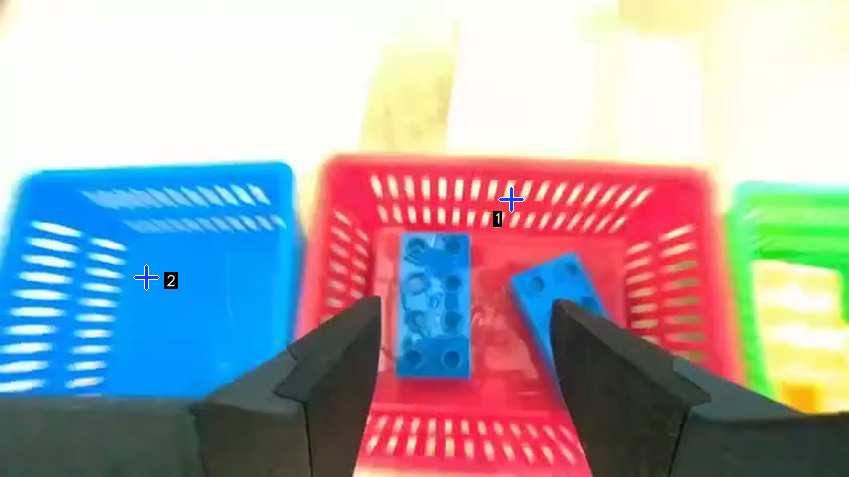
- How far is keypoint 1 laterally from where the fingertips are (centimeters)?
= right by 2.5
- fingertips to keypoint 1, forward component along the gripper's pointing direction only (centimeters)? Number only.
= 8.4
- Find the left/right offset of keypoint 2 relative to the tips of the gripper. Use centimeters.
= left by 15.5
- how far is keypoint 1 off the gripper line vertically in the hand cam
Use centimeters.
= up by 1.0
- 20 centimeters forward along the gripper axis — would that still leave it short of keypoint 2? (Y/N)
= N
